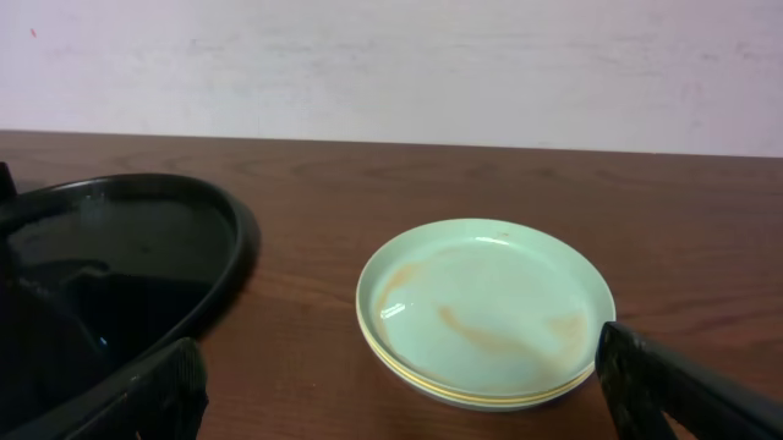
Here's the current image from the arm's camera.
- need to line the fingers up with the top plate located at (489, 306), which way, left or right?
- right
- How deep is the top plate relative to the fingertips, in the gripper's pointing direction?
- 0.183m
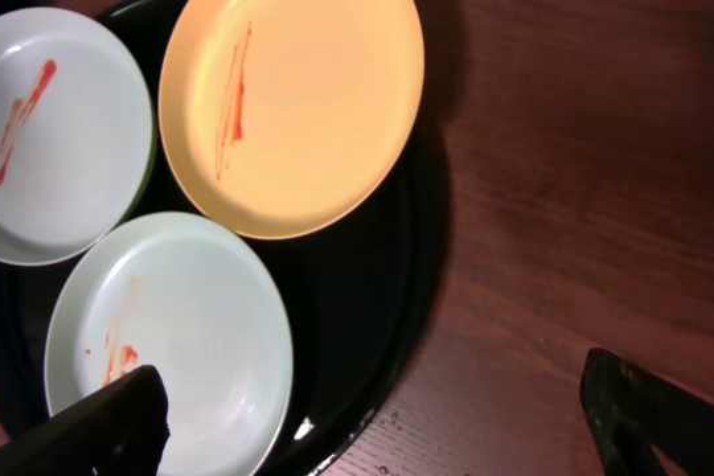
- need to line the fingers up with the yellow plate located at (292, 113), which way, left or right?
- left
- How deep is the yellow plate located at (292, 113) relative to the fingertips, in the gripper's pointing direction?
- 0.206m
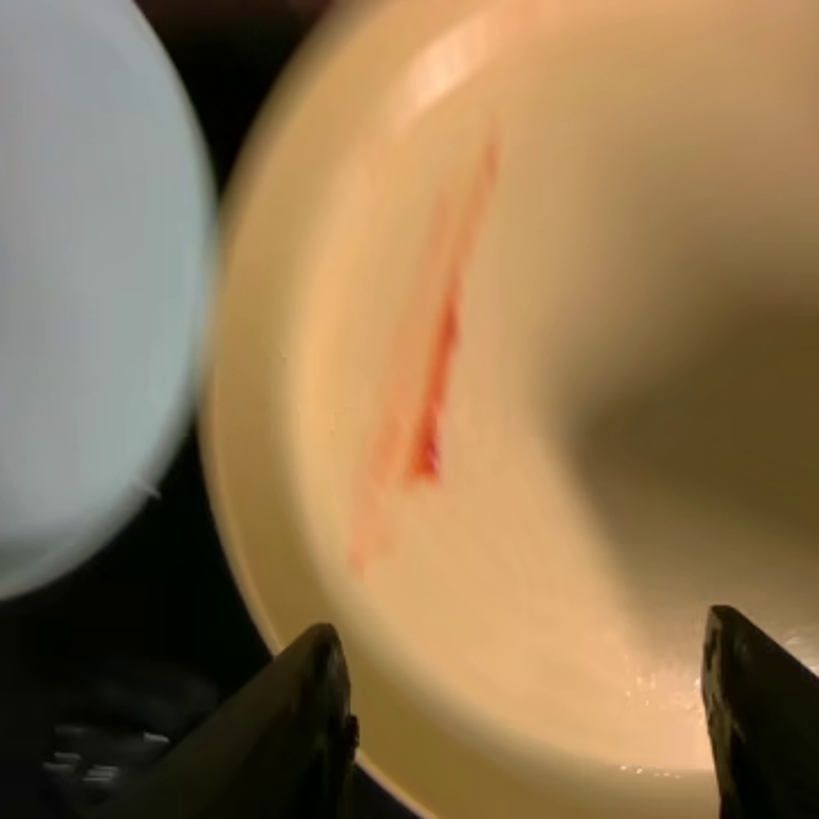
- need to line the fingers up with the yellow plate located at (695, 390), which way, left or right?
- right
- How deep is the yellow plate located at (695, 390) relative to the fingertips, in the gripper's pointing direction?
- 0.078m
